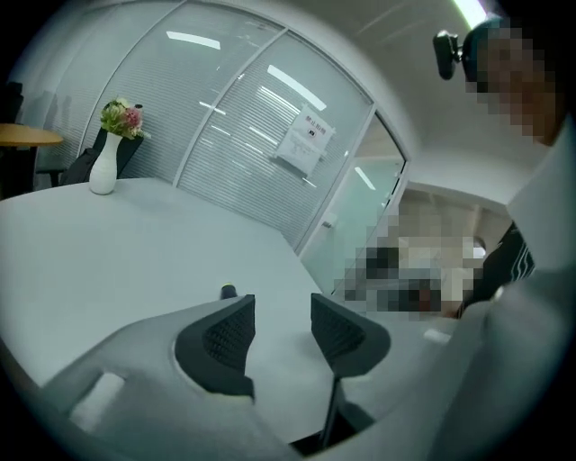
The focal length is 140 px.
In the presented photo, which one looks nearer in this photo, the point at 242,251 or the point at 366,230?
the point at 242,251

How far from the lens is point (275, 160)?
0.96m

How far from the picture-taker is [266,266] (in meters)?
0.50

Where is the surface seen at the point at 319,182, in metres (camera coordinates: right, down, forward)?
(0.289, -0.406, 1.129)

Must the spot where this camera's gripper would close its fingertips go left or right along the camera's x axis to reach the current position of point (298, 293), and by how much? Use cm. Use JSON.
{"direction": "right", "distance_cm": 3.1}

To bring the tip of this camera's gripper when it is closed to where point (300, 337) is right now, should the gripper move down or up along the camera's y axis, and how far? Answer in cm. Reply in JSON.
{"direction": "down", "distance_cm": 19.4}

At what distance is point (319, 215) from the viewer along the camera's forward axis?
122.5cm

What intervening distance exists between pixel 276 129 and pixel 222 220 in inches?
30.16

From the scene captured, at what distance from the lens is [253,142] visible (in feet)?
2.83

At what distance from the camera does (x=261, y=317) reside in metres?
0.27

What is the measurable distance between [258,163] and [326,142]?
60.1 centimetres

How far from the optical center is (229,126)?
2.540 feet

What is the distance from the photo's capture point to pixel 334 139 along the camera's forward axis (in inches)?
40.62

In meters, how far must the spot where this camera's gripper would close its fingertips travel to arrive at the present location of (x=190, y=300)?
0.24

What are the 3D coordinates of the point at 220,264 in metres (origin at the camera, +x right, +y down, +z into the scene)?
(-0.196, 0.104, 0.370)

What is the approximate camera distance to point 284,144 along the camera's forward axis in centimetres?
92.4

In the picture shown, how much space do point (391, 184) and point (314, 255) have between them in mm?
1562

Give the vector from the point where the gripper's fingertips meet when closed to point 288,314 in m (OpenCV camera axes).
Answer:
(-0.003, 0.169, 0.208)

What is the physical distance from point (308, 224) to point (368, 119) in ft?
4.21

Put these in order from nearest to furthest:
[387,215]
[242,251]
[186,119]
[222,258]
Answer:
1. [222,258]
2. [242,251]
3. [186,119]
4. [387,215]

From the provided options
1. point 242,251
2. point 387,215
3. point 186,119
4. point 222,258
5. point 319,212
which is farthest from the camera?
point 387,215

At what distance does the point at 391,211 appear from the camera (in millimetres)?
1571

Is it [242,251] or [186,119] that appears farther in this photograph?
[186,119]

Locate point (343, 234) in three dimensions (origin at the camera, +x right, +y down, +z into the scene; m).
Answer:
(0.818, 0.081, 1.876)

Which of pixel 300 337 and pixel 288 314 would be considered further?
pixel 288 314

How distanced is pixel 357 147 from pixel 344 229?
1.11 m

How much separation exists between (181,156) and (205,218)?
55.9cm
